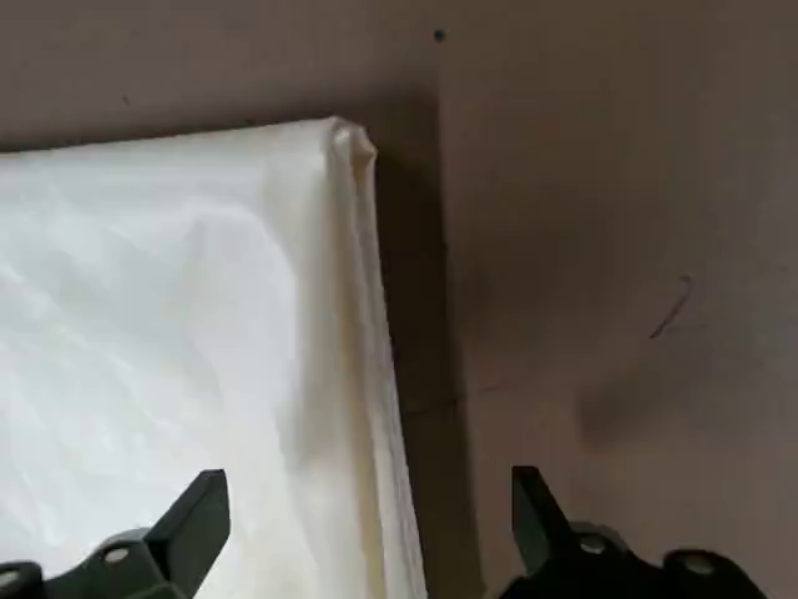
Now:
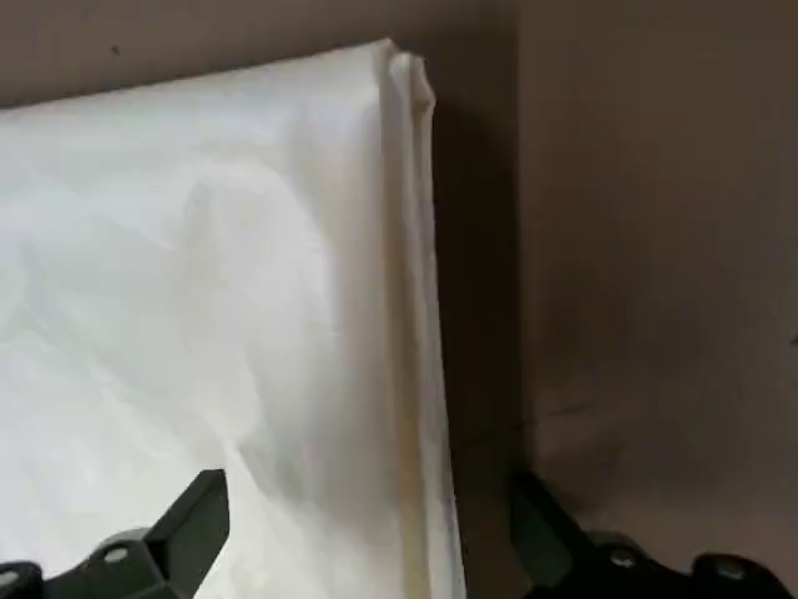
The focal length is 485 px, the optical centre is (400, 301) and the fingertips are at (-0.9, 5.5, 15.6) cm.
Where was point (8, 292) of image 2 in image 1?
[42, 295]
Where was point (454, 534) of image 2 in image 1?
[403, 486]
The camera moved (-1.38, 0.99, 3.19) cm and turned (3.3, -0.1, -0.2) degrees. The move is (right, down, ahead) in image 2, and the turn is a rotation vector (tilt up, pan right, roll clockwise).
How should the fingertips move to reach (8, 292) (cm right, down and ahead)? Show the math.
In image 1: (42, 295)
Lens distortion: small
Without the rotation = (42, 295) rotated by (-3.3, 0.1, 0.2) degrees = (43, 322)
Parallax in x = 43 - 8 = 35 px
Pixels from centre = 43 - 400 = -357 px
Depth = (focal length × move right - pixels from centre × move ahead) / parallax = (485 × (-1.38) - (-357) × 3.19) / 35 = (-669.3 - (-1138.83)) / 35 = 469.53 / 35 = 13.4 cm
Right of the camera ≈ -11.0 cm
Down from the camera ≈ -0.3 cm
From the fingertips = (right, down, depth) - fingertips = (-11.0, -0.3, 13.4) - (-0.9, 5.5, 15.6) = (-10.1, -5.8, -2.2) cm
Between the fingers? no
